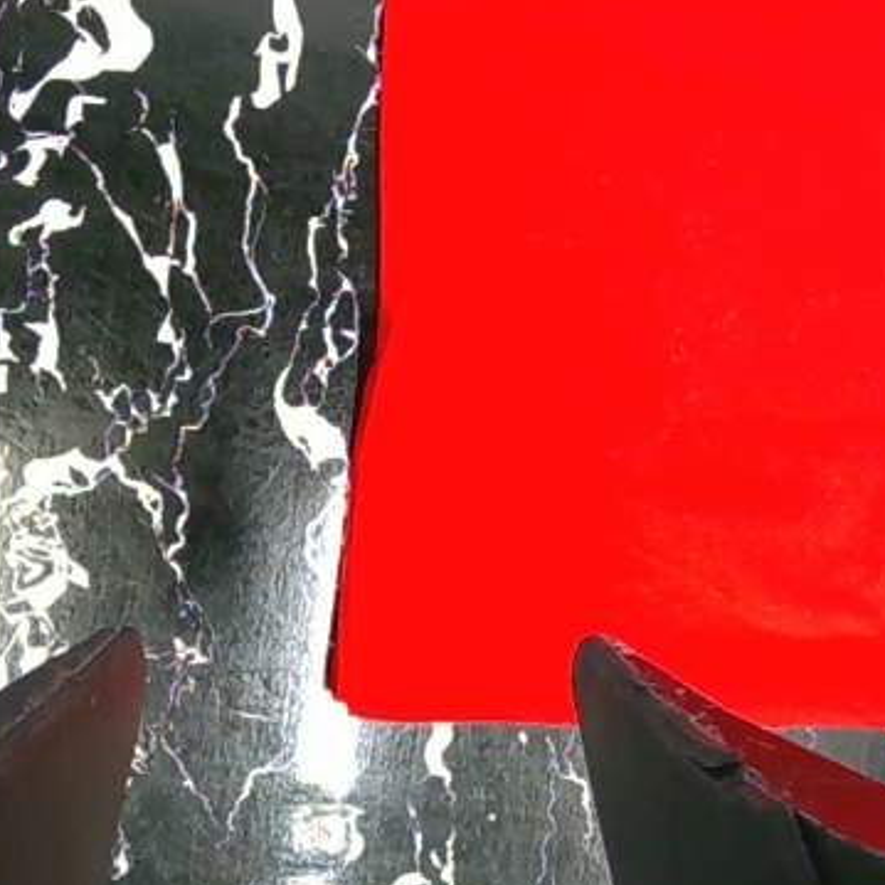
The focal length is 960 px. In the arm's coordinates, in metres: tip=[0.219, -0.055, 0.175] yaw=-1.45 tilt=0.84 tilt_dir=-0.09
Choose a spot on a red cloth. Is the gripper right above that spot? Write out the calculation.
Red cloth: at (765, 388)
Going straight down, the gripper lands at: (248, 566)
Offset right in the picture ≈ 0.184 m
Offset up in the picture ≈ 0.063 m
Picture right, in the arm's axes = (cos(yaw), sin(yaw)) = (cos(-1.45), sin(-1.45)) = (0.121, -0.993)
Picture up, in the arm's axes = (-sin(yaw), cos(yaw)) = (0.993, 0.121)
Move = offset right · picture right + offset up · picture up = 0.184 · (0.121, -0.993) + 0.063 · (0.993, 0.121) = (0.085, -0.175) m
Target = tip + move = (0.219, -0.055) + (0.085, -0.175) = (0.304, -0.230) m
Distance to move = √(0.085² + (-0.175)²) = 0.195 m
Lined up (within 0.02 m)? 0.195 ≥ 0.02, so no
